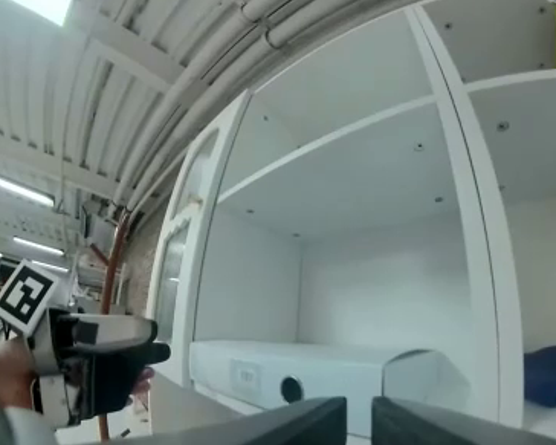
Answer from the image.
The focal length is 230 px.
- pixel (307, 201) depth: 39.6 cm
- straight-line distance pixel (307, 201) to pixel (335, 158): 11.4 cm
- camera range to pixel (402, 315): 32.7 cm
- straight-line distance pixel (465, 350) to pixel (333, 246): 33.5 cm
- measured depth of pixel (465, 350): 22.7 cm
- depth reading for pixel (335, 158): 29.4 cm
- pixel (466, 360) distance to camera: 22.0 cm
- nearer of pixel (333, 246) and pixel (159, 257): pixel (333, 246)
